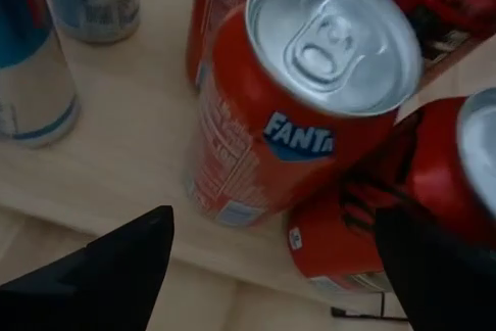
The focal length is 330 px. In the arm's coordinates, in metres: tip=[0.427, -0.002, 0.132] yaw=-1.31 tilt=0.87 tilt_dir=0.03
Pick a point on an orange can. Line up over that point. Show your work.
Orange can: at (301, 112)
Spot straight below the gripper: (225, 271)
Error right in the picture: about -0.004 m
Error up in the picture: about 0.020 m
Picture right, in the arm's axes = (cos(yaw), sin(yaw)) = (cos(-1.31), sin(-1.31)) = (0.258, -0.966)
Picture up, in the arm's axes = (-sin(yaw), cos(yaw)) = (0.966, 0.258)
Move = error right * picture right + error up * picture up = -0.004 * (0.258, -0.966) + 0.020 * (0.966, 0.258) = (0.018, 0.009) m
Target = tip + move = (0.427, -0.002) + (0.018, 0.009) = (0.445, 0.007) m
Distance to move = sqrt(0.018^2 + 0.009^2) = 0.02012 m
Lined up before moving (within 0.02 m)? 0.02012 >= 0.02, so no
